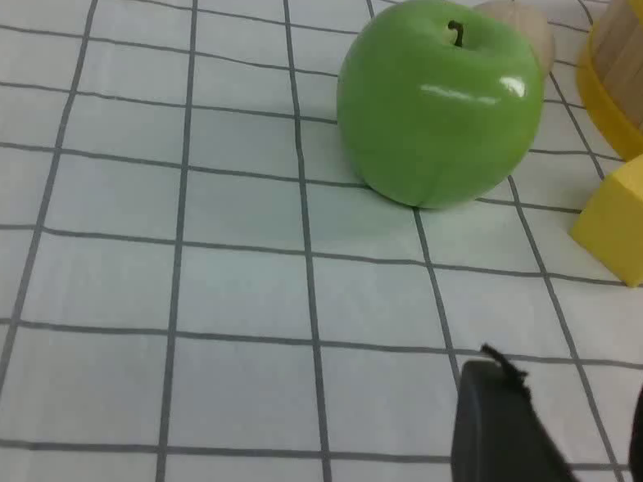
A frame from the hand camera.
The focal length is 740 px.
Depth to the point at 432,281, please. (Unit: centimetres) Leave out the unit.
27.9
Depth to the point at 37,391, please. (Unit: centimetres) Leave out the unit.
21.1
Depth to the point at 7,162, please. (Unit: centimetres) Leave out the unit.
26.8
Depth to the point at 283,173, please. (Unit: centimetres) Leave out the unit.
30.0
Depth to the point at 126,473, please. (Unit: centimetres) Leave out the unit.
20.2
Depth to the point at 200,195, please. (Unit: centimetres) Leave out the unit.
28.0
